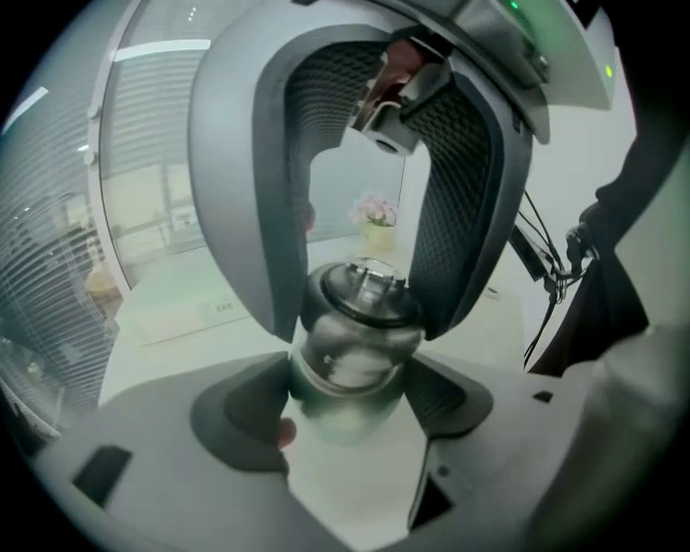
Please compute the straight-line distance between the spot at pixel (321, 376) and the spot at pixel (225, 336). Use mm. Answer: 203 mm
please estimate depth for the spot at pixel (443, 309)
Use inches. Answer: 2.8 in
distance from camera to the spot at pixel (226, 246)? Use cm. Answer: 4.2 cm
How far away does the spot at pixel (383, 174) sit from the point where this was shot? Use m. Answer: 0.627 m
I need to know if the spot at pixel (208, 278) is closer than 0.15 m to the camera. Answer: no
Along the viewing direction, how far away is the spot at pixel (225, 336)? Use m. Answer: 0.177 m
